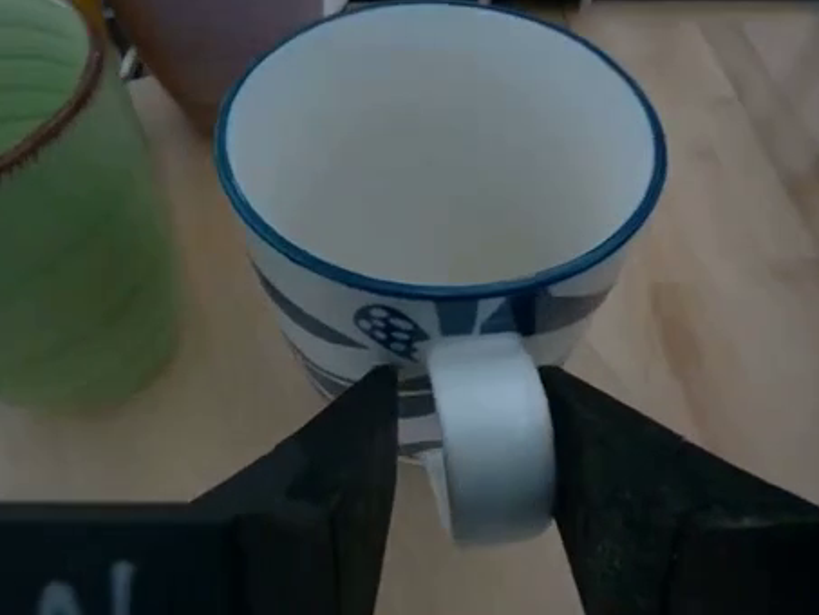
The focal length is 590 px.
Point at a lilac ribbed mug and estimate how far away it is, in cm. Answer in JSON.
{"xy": [208, 15], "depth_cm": 20.4}
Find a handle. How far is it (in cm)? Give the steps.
Pixel: (494, 463)
Endpoints: (476, 336), (496, 541)
Span in pixels = sqrt((496 - 476)**2 + (541 - 336)**2) = 206 px
Physical span ~ 3.2 cm
Depth = focal length * physical span / span in pixels = 590 * 3.2 / 206 = 9.2 cm
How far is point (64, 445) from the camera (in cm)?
17.9
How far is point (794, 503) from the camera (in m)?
0.06
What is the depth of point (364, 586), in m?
0.07
